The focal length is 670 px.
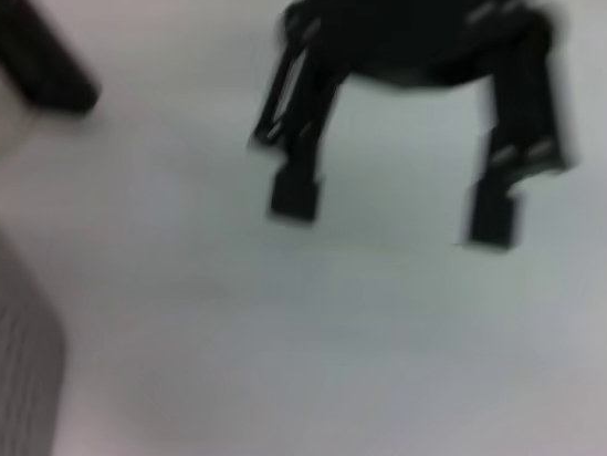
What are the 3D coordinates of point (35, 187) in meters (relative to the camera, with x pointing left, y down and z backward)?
(0.147, -0.022, -0.376)

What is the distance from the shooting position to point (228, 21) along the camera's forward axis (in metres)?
0.45

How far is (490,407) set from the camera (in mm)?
303

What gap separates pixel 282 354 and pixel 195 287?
0.06 meters

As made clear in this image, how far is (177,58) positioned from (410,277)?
0.21 meters

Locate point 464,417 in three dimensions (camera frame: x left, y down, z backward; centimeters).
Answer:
(-7.2, 8.5, -30.1)

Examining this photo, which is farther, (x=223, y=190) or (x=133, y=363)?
(x=223, y=190)

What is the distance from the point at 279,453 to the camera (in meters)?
0.29

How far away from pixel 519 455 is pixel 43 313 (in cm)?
21.3

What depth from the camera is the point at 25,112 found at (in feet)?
1.32

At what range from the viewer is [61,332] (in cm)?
31.7

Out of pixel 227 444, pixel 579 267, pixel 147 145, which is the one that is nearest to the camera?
pixel 227 444

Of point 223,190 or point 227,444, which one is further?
point 223,190

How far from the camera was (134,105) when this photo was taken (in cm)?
40.9

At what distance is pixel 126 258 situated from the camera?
35.0 centimetres

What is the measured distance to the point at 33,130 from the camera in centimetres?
39.8

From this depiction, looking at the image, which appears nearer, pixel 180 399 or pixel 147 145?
pixel 180 399

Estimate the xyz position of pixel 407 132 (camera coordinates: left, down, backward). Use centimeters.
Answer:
(-6.1, -5.6, -39.4)

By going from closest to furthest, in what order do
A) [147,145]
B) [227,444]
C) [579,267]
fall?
1. [227,444]
2. [579,267]
3. [147,145]

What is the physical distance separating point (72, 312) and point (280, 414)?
0.12 meters

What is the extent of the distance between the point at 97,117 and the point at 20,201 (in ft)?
0.23

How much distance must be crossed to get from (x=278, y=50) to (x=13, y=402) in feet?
0.89

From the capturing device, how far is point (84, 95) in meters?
0.36
